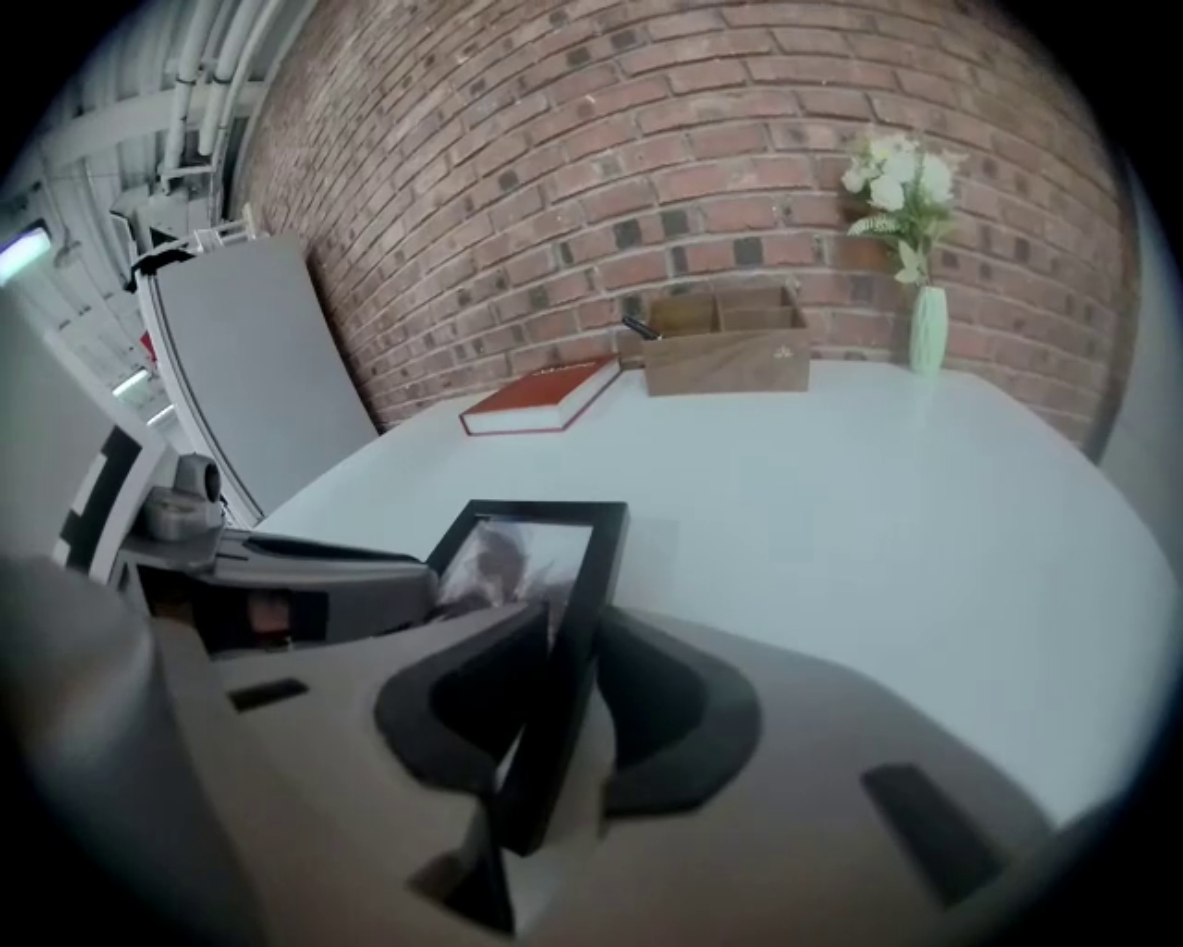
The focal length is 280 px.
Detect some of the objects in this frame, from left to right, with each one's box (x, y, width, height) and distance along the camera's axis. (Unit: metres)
red book: [460, 357, 161, 78]; 0.335 m
brown wooden box: [641, 287, 170, 109]; 0.253 m

